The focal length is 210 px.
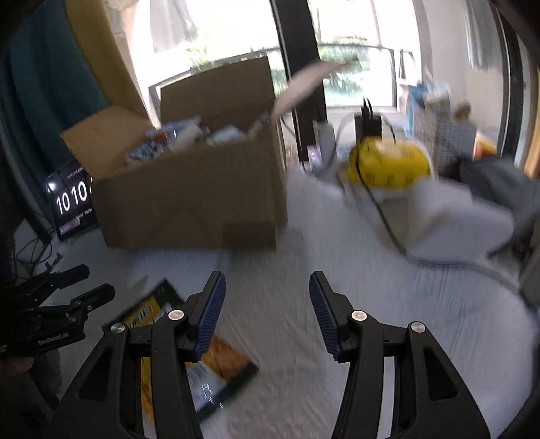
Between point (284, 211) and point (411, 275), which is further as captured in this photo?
point (284, 211)

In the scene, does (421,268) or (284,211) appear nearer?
(421,268)

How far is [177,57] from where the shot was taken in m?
1.280

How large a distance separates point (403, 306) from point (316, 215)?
0.530ft

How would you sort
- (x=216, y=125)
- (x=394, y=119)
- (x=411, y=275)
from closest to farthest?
(x=411, y=275) → (x=216, y=125) → (x=394, y=119)

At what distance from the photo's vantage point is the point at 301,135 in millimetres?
400

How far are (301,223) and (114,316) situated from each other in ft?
0.933

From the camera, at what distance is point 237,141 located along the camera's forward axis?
18.0 centimetres

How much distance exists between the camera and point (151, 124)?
0.384m

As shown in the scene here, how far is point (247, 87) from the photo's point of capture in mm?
354

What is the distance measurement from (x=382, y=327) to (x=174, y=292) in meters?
0.223

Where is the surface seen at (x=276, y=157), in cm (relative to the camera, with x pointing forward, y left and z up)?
(20.2, -1.0, 6.4)

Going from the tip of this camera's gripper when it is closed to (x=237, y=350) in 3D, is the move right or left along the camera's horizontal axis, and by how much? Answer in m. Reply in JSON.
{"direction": "left", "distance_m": 0.028}

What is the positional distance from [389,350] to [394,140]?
30.4 cm

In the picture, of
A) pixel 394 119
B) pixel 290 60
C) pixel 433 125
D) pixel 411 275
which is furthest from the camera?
pixel 394 119

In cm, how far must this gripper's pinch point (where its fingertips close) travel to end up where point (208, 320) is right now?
5.7

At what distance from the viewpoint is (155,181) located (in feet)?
0.663

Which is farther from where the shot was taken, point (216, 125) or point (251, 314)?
point (216, 125)

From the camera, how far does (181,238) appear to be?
0.225m

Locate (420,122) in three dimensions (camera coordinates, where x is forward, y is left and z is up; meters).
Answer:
(0.237, -0.246, 0.160)

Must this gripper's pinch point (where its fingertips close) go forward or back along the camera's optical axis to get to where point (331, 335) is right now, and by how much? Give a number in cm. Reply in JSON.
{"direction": "back", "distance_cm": 5.6}

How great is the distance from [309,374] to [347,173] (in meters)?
0.232

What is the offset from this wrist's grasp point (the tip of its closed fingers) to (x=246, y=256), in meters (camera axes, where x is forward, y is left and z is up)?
(0.116, 0.025, -0.005)

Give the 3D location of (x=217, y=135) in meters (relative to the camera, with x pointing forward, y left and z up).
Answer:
(0.300, 0.077, 0.135)

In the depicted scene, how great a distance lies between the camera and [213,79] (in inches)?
14.11

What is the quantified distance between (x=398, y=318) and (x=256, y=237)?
0.162 m

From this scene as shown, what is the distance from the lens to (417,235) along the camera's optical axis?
144 mm
